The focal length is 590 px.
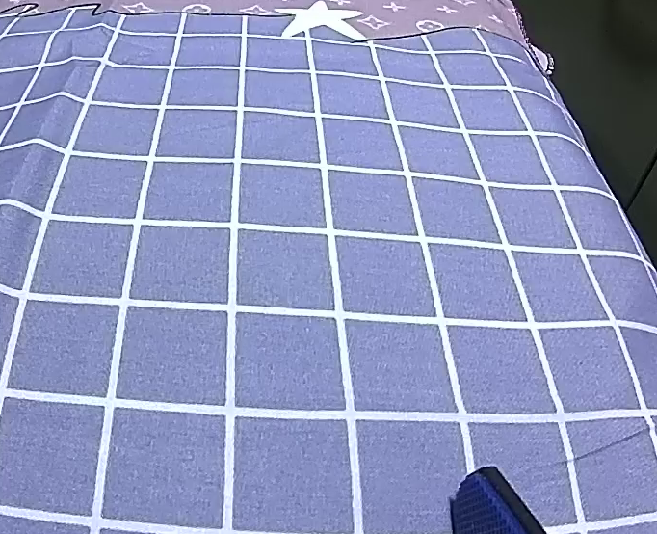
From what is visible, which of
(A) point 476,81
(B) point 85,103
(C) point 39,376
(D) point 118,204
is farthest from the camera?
(A) point 476,81

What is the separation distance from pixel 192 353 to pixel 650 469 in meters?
0.12

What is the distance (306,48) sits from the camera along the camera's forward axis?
0.754ft

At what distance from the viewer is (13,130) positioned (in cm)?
17.4

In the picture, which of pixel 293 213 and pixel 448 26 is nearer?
pixel 293 213

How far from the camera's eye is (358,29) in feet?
0.81

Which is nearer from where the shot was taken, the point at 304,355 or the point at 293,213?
the point at 304,355

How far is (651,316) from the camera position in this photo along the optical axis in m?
0.16

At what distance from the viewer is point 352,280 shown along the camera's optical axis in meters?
0.15

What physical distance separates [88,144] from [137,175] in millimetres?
24

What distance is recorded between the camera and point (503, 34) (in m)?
0.27

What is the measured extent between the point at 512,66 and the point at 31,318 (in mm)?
217

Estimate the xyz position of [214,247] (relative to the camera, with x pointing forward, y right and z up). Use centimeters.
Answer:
(15.4, -3.0, 0.5)

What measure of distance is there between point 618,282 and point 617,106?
0.56 m

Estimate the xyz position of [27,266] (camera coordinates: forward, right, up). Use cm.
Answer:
(14.1, -7.8, 0.1)

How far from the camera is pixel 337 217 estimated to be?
16.8 centimetres

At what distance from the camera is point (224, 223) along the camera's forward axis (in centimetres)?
16.0
